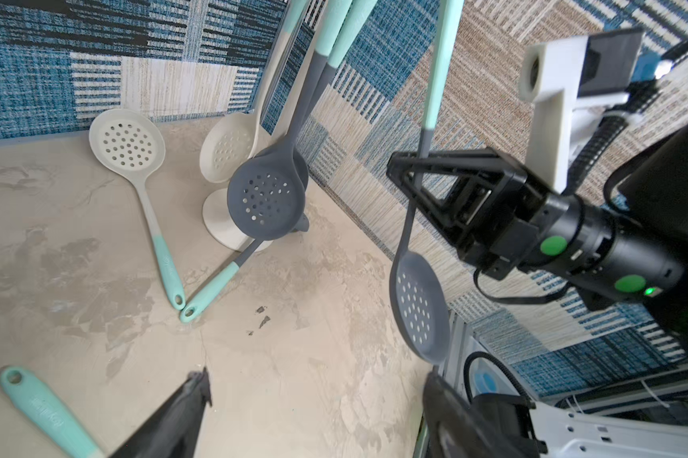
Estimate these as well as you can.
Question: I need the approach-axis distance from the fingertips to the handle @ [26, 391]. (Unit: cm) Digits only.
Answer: 9.2

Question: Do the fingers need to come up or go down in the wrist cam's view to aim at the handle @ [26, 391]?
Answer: down

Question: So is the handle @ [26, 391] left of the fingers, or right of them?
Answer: left

